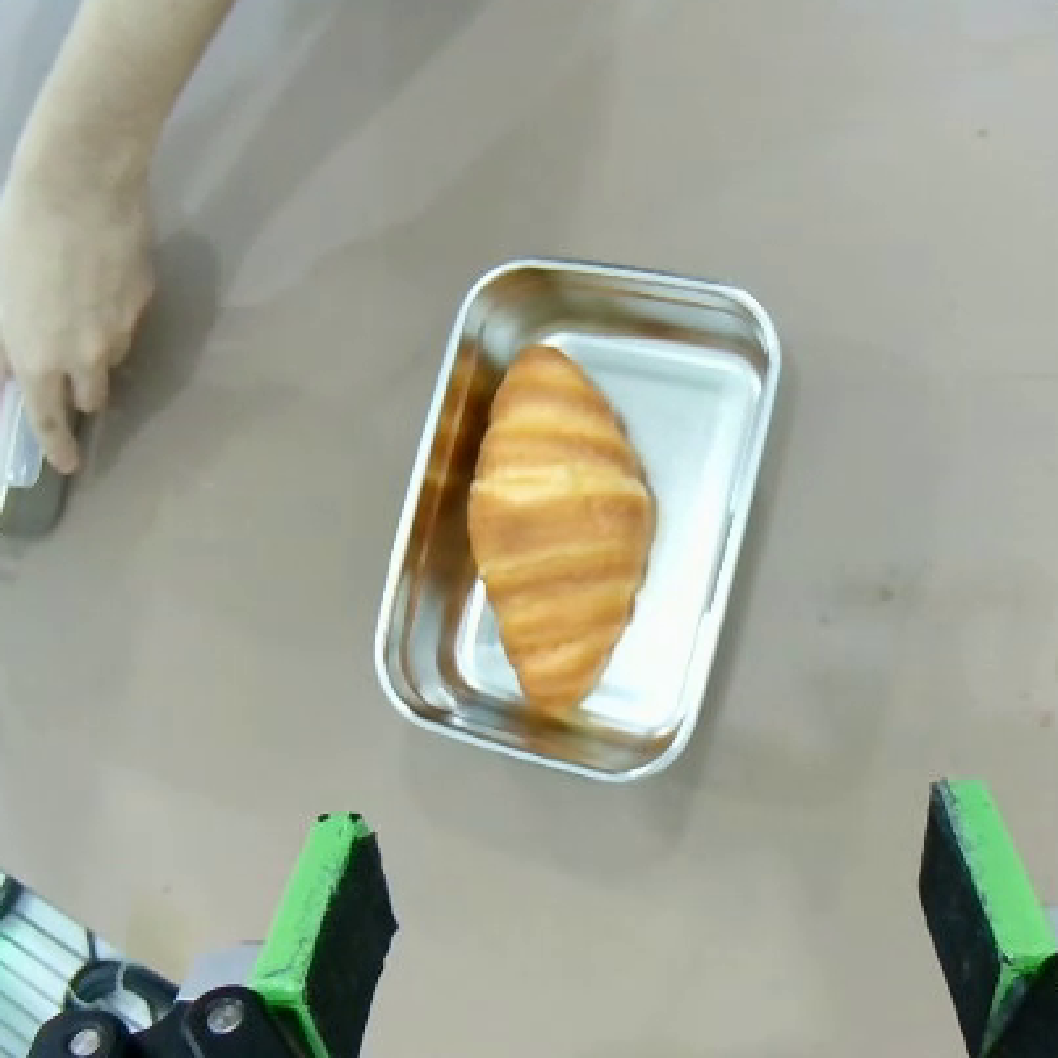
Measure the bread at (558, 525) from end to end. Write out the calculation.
Real size ≈ 12.5 cm
Opposite edges: (521, 688), (592, 381)
Size in pixels = √((592 − 521)² + (688 − 381)²) = 315 px
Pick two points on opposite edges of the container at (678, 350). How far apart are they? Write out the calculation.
Real size ≈ 12.8 cm
Opposite edges: (413, 470), (739, 551)
Size in pixels = √((739 − 413)² + (551 − 470)²) = 336 px
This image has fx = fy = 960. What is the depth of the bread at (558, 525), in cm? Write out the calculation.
Depth = focal length × real size ÷ size in pixels = 960 × 12.5 ÷ 315 = 38.1 cm
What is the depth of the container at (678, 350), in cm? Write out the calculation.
Depth = focal length × real size ÷ size in pixels = 960 × 12.8 ÷ 336 = 36.6 cm
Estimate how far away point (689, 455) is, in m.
0.385
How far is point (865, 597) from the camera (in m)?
0.370
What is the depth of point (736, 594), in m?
0.382
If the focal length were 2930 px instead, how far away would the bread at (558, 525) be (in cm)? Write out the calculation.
Depth = focal length × real size ÷ size in pixels = 2930 × 12.5 ÷ 315 = 116.3 cm
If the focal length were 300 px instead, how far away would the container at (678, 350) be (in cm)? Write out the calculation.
Depth = focal length × real size ÷ size in pixels = 300 × 12.8 ÷ 336 = 11.4 cm
